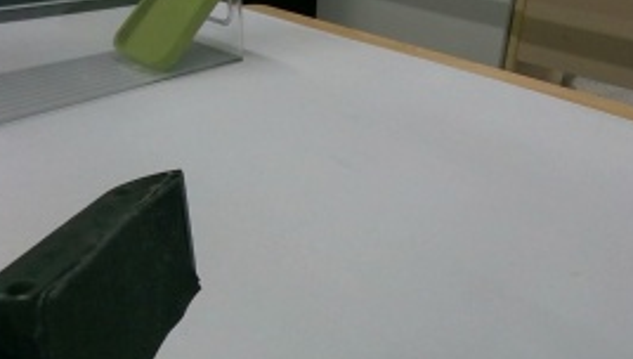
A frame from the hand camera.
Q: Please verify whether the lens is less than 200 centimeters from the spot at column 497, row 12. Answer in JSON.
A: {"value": true}
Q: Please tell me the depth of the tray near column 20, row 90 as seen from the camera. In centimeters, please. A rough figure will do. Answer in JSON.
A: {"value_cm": 37}
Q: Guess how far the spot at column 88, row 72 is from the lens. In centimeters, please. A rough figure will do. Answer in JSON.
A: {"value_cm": 39}
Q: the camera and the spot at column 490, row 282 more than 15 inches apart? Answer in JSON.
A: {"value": false}
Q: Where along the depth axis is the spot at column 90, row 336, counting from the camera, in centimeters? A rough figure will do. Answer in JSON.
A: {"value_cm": 7}
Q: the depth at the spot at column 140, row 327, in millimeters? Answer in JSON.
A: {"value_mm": 79}
